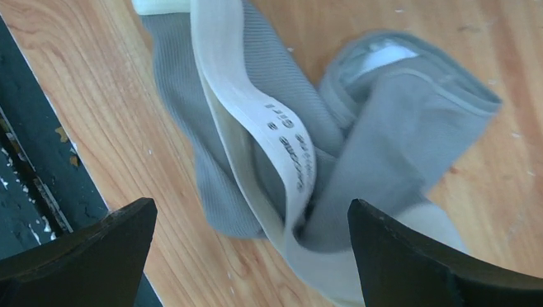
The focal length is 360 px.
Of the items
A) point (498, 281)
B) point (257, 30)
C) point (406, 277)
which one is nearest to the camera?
point (498, 281)

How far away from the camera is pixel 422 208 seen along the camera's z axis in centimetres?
16.9

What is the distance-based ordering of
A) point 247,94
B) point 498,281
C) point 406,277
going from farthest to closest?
point 247,94 > point 406,277 > point 498,281

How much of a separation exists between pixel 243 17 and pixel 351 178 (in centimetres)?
10.2

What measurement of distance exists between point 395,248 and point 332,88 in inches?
4.31

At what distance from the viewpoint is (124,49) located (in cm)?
20.0

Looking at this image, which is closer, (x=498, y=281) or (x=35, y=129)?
(x=498, y=281)

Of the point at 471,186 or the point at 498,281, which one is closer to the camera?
the point at 498,281

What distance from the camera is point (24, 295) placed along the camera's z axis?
0.068 metres

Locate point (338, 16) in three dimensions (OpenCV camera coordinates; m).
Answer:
(0.040, -0.080, 0.210)

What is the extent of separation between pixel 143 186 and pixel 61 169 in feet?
0.157

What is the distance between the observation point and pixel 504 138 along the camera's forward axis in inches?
9.15

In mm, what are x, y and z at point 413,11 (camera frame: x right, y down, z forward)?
(85, -85, 215)

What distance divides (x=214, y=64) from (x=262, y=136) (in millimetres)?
46

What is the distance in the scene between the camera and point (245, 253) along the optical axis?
224 mm

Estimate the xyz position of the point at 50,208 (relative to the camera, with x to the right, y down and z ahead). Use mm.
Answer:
(-134, 33, 211)

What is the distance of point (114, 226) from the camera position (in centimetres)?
10.9

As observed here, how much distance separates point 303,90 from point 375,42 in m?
0.058

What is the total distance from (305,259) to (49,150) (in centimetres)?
15.8

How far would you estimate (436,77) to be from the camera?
0.591 ft

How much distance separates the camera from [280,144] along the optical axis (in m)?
0.155

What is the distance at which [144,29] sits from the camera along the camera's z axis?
0.199 metres

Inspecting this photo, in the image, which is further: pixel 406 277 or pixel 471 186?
pixel 471 186
